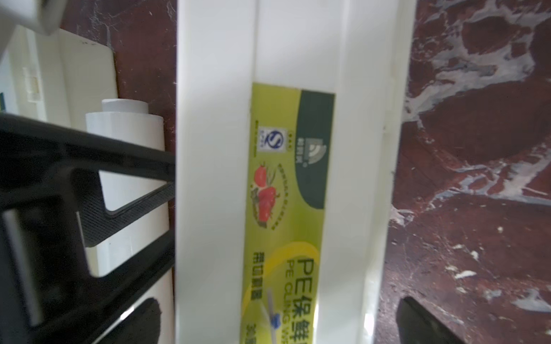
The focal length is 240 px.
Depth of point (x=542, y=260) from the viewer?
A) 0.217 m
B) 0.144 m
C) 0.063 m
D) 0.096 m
B)
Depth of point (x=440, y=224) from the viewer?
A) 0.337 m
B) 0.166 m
B)
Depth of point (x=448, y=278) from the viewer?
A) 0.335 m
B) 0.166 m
B)
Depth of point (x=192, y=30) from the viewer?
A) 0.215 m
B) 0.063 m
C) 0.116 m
B)
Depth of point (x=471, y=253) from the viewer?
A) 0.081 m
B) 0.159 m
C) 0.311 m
B)
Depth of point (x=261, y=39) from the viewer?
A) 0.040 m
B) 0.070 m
B)
